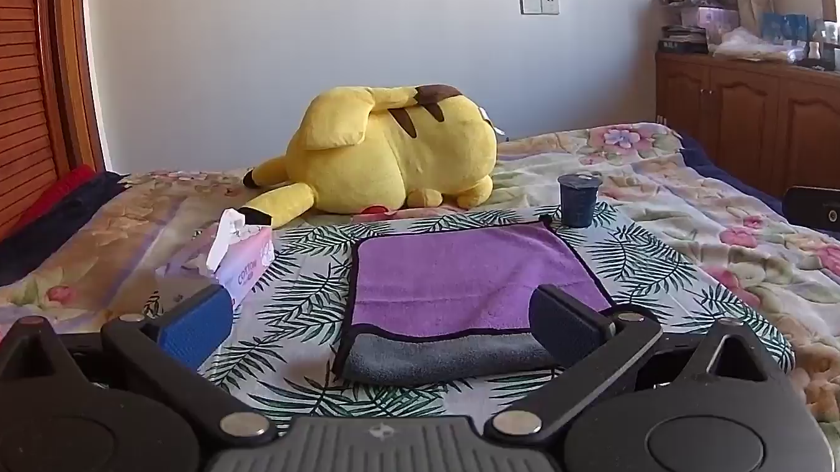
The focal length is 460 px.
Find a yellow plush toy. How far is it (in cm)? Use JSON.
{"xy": [364, 147], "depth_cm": 77.7}
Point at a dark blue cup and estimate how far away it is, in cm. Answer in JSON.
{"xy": [577, 187], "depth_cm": 62.0}
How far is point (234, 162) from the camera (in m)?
1.831
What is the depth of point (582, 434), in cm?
5.7
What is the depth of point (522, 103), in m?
1.818
